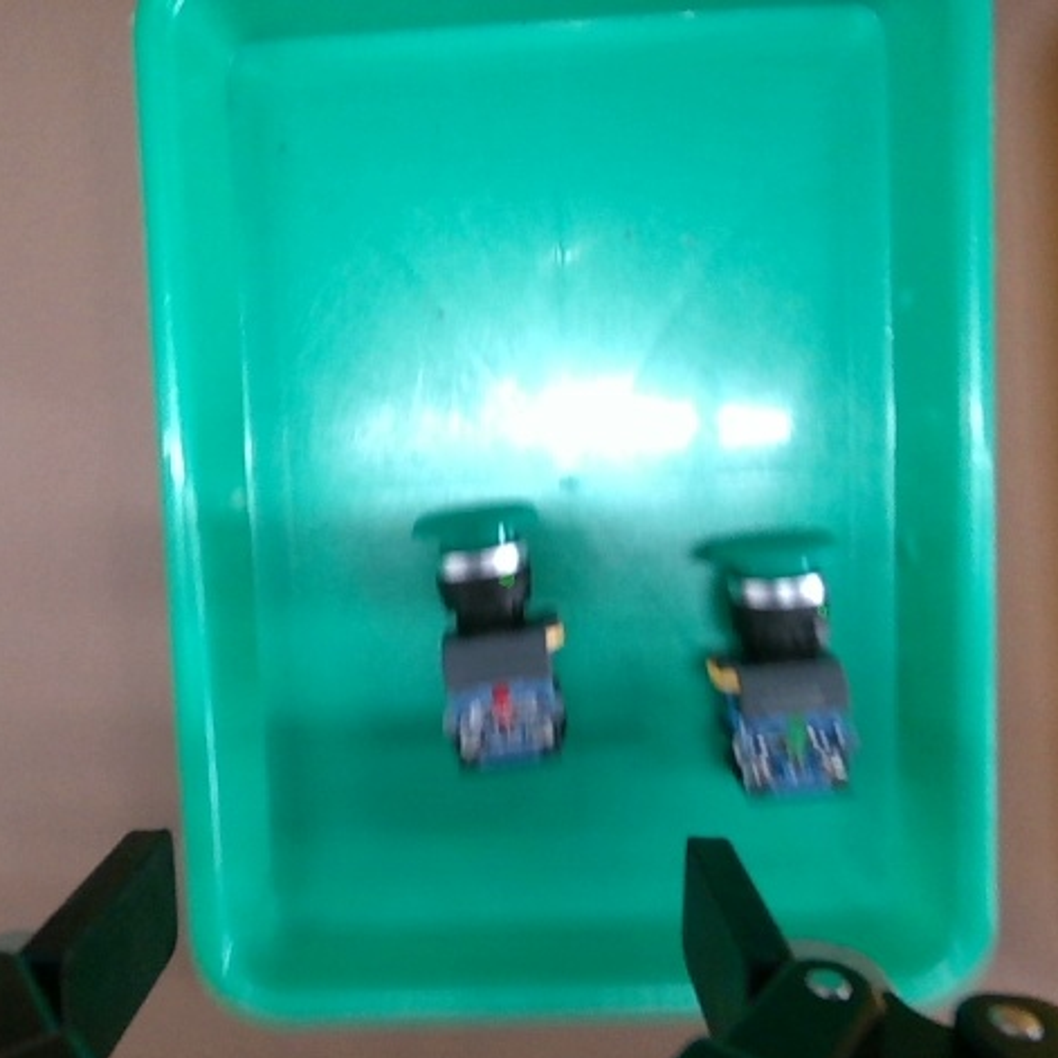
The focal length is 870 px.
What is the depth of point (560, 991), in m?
0.28
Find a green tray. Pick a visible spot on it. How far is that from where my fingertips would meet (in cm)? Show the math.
Where the fingertips would meet: at (438, 859), depth ~ 16.4 cm
Green tray: at (580, 270), depth ~ 28.2 cm
Ahead = object depth - fingertip depth = 28.2 - 16.4 = 11.8 cm
Right of the fingertips ~ 3.8 cm
Down from the fingertips ~ -14.8 cm
Total distance = sqrt(ahead**2 + right**2 + down**2) = sqrt(11.8**2 + 3.8**2 + (-14.8)**2) = 19.3 cm
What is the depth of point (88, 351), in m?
0.29
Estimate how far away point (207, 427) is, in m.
0.28
